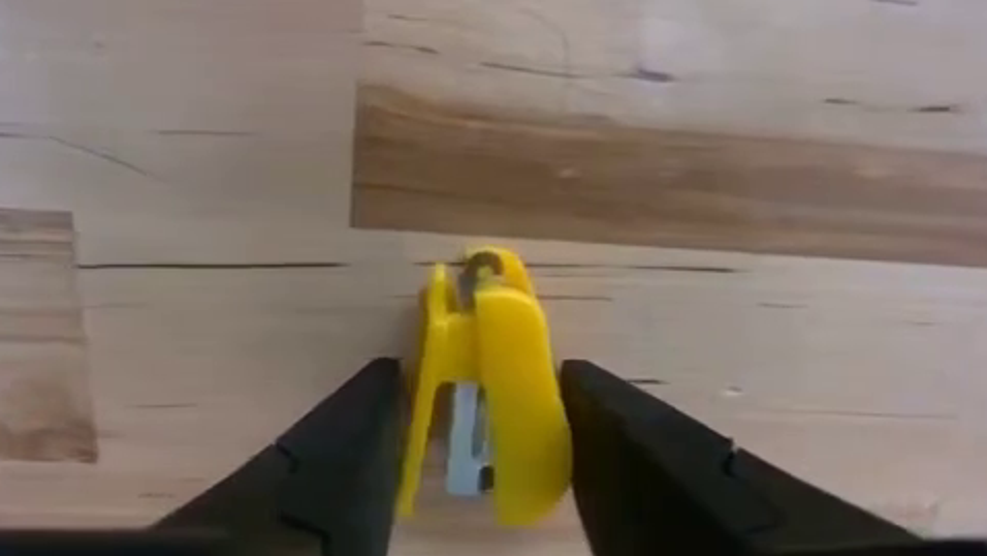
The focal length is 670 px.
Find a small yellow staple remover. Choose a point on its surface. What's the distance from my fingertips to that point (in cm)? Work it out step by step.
Where the fingertips would meet: pixel (477, 391), depth ~ 11.0 cm
Small yellow staple remover: pixel (486, 354), depth ~ 8.9 cm
Ahead = object depth - fingertip depth = 8.9 - 11.0 = -2.1 cm
Right of the fingertips ~ -0.1 cm
Down from the fingertips ~ -0.8 cm
Distance = sqrt(ahead**2 + right**2 + down**2) = sqrt((-2.1)**2 + (-0.1)**2 + (-0.8)**2) = 2.2 cm
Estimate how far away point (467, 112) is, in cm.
9.8
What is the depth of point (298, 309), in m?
0.11
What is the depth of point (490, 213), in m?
0.10
